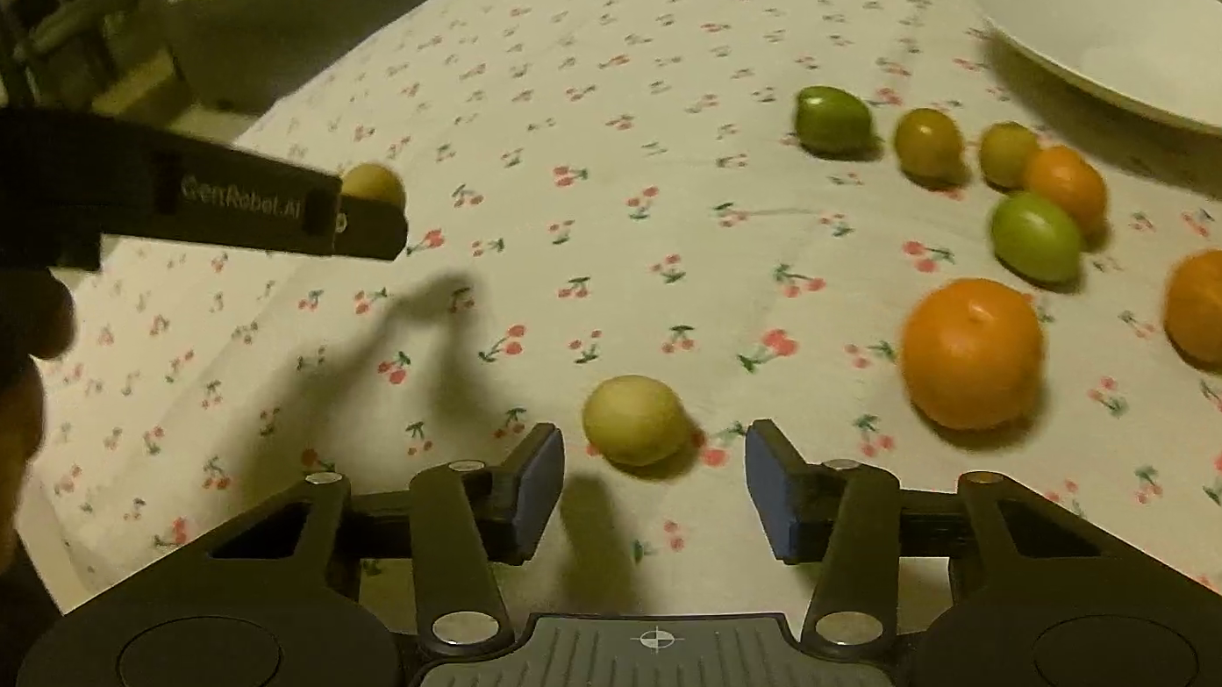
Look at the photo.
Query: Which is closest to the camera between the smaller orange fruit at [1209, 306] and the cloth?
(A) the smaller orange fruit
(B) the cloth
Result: (A)
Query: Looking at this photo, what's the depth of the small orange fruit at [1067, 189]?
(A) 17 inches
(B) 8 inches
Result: (B)
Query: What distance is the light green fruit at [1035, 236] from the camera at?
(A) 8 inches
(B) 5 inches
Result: (A)
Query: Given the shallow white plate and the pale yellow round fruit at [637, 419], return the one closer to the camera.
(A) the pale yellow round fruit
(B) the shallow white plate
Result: (A)
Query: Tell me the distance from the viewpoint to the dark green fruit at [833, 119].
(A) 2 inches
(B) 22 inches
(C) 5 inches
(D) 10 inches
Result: (D)
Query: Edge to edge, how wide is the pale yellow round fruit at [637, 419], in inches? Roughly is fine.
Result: 1 inch
